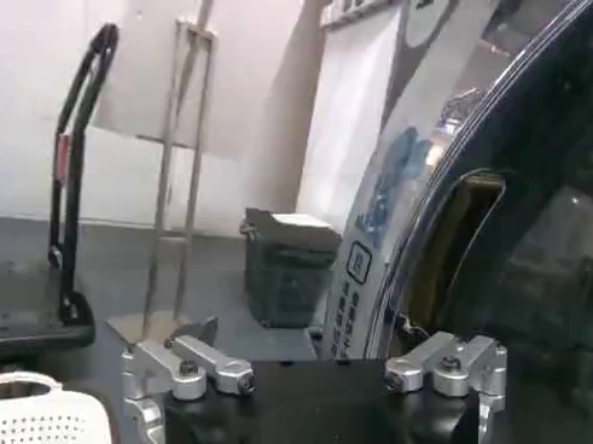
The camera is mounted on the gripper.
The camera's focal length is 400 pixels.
### From the camera's point of view, is the hand cart at [75, 181] more than 0.5 m away? Answer yes or no.
Yes

### What is the depth value of the spot at pixel [30, 286]? Give it in meters.
Approx. 1.037 m

### Is the spot at pixel [23, 197] less than 6 m out from the lens? Answer yes or no.
Yes

### distance from the spot at pixel [106, 322] to the hand cart at [75, 181]? Give it in meters.
Approx. 0.655 m

### Is the spot at pixel [379, 331] in front of the spot at pixel [5, 41], as seen from the camera? Answer yes or no.
Yes

### How far is it from the spot at pixel [5, 41] over to the spot at pixel [347, 334]? Give it in meters.
Approx. 3.092 m

### Please verify whether the lens is less than 0.8 m from the spot at pixel [317, 249]. Answer yes or no.
No

